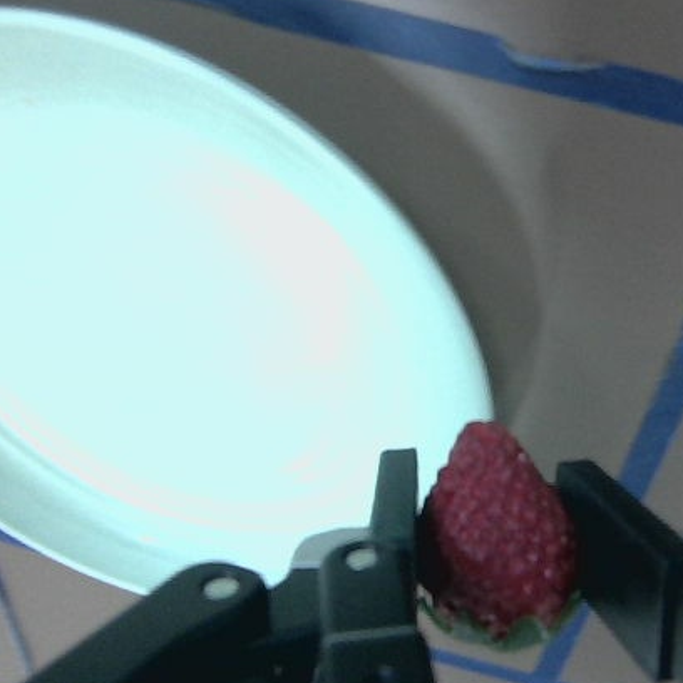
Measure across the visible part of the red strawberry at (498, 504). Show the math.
True size: about 3.8 cm
Edges: (498, 424), (498, 640)
Size in the image = 640 - 424 = 216 px
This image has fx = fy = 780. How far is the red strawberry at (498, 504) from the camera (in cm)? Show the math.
Distance from the camera = focal length * true size / size in the image = 780 * 3.8 / 216 = 13.7 cm
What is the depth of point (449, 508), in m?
0.137
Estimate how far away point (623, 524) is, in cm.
12.1
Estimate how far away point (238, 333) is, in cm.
21.8
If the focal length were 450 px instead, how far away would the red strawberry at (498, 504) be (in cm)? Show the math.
Distance from the camera = focal length * true size / size in the image = 450 * 3.8 / 216 = 7.9 cm
